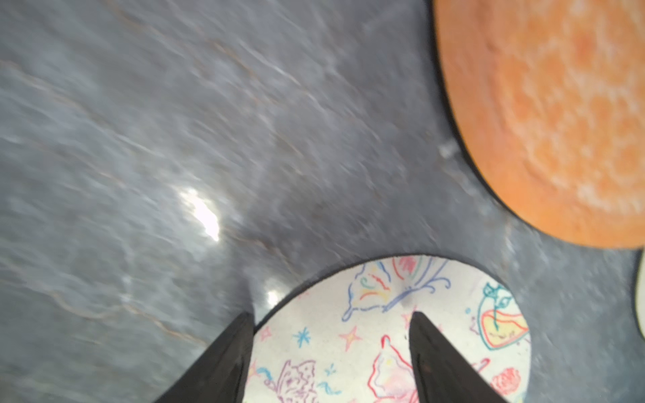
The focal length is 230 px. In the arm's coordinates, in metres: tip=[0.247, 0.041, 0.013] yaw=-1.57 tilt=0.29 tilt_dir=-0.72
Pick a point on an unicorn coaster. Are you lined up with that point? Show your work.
Unicorn coaster: pixel (330, 353)
Where the gripper would land: (322, 319)
Offset right in the picture ≈ 0.004 m
Offset up in the picture ≈ -0.018 m
Picture right, in the arm's axes = (cos(yaw), sin(yaw)) = (cos(-1.57), sin(-1.57)) = (0.001, -1.000)
Picture up, in the arm's axes = (-sin(yaw), cos(yaw)) = (1.000, 0.001)
Move = offset right × picture right + offset up × picture up = 0.004 × (0.001, -1.000) + (-0.018) × (1.000, 0.001) = (-0.018, -0.004) m
New position = tip + move = (0.247, 0.041) + (-0.018, -0.004) = (0.229, 0.037) m
Length of the move = √((-0.018)² + (-0.004)²) = 0.018 m
Lined up (within 0.02 m)? 0.018 < 0.02, so yes
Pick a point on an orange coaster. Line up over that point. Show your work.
Orange coaster: pixel (543, 64)
Where the gripper would land: (322, 319)
Offset right in the picture ≈ 0.086 m
Offset up in the picture ≈ 0.097 m
Picture right, in the arm's axes = (cos(yaw), sin(yaw)) = (cos(-1.57), sin(-1.57)) = (0.001, -1.000)
Picture up, in the arm's axes = (-sin(yaw), cos(yaw)) = (1.000, 0.001)
Move = offset right × picture right + offset up × picture up = 0.086 × (0.001, -1.000) + 0.097 × (1.000, 0.001) = (0.097, -0.086) m
New position = tip + move = (0.247, 0.041) + (0.097, -0.086) = (0.344, -0.045) m
Length of the move = √(0.097² + (-0.086)²) = 0.130 m
Lined up already (within 0.02 m)? 0.130 ≥ 0.02, so no
